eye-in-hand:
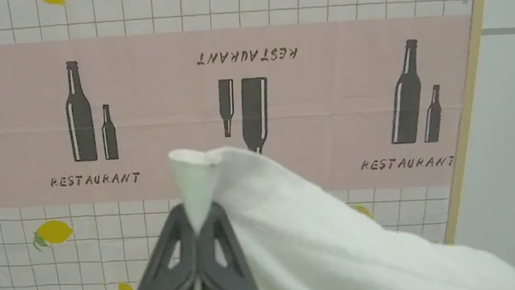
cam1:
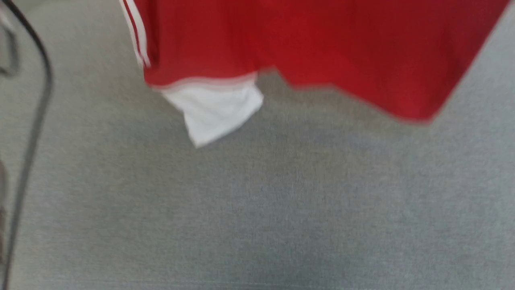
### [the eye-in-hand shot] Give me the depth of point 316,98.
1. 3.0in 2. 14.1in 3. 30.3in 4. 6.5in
3

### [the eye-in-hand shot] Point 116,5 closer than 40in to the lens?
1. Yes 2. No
1

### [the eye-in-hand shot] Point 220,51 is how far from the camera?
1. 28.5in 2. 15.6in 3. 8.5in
1

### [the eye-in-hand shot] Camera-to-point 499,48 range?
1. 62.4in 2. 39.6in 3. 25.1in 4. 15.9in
2

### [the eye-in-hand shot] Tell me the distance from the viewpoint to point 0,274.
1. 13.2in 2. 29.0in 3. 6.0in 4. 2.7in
2

